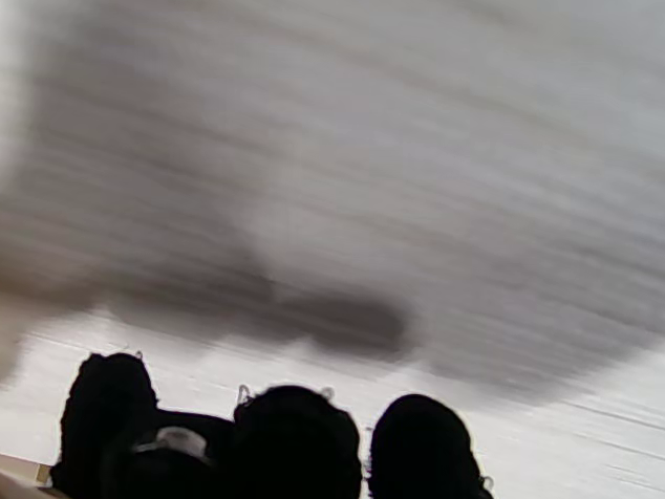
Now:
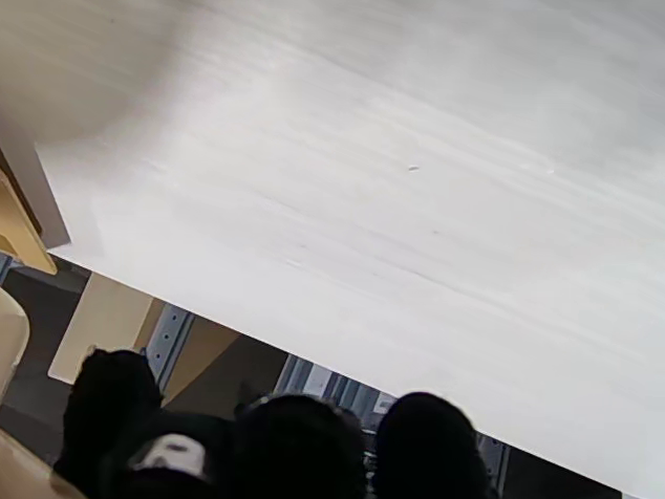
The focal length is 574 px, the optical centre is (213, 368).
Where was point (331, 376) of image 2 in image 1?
out of view
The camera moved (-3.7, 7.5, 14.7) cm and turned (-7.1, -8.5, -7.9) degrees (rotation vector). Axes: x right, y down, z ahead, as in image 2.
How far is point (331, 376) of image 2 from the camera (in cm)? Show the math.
Same point in image 1: out of view, so can't triangulate
Estimated depth ≈ 58.0 cm
